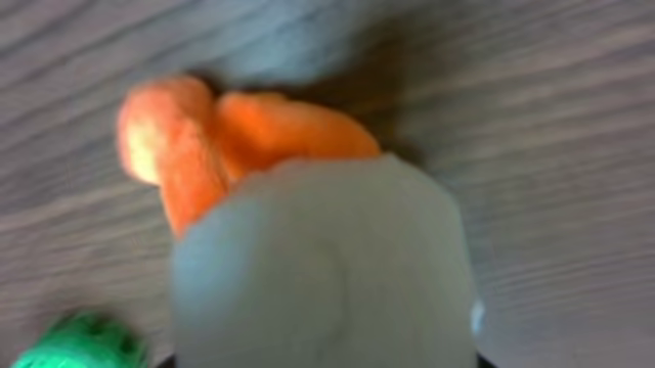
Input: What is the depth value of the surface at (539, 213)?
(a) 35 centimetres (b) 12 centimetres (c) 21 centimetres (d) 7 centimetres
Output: b
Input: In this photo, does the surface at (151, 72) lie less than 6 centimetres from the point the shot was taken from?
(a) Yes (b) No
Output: b
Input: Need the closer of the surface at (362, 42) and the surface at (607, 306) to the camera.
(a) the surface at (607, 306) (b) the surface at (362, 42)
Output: b
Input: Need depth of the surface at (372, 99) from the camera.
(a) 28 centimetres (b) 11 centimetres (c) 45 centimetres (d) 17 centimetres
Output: b
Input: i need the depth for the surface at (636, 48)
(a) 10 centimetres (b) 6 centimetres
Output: a
